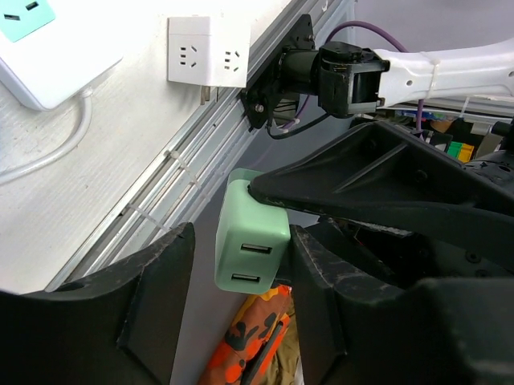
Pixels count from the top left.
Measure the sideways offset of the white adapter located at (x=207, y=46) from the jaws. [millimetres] left 35
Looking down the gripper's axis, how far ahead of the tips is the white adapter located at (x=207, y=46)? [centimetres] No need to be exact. 20
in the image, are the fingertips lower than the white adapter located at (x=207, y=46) yes
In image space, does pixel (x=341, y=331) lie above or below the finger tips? below
